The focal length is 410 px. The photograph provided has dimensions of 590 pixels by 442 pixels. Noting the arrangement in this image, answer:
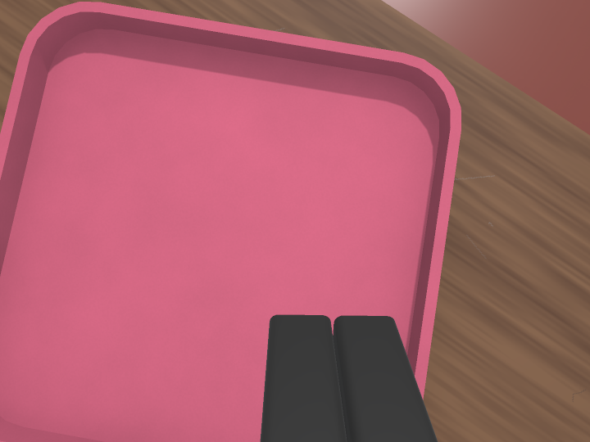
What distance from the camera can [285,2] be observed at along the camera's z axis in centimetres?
18.9

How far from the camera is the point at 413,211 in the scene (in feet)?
0.581

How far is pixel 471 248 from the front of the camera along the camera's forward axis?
7.04 inches

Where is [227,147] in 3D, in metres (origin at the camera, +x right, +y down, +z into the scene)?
(-0.029, -0.032, 0.180)

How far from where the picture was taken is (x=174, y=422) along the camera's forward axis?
16.9 centimetres

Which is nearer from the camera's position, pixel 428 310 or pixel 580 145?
pixel 428 310

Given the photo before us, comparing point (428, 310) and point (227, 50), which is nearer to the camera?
point (428, 310)

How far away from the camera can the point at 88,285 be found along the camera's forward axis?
0.174 metres

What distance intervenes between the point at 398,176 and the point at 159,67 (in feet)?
0.379

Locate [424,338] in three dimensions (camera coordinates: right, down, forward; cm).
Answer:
(5.0, 4.5, 16.0)

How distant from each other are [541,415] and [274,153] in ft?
0.517

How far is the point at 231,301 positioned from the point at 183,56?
110mm

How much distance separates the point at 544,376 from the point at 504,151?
9.8cm

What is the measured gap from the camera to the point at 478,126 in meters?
0.184

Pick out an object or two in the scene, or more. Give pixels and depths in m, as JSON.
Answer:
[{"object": "tray", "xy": [204, 215], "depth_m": 0.177}]

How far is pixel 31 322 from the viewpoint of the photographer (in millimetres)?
173

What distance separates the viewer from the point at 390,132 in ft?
0.591
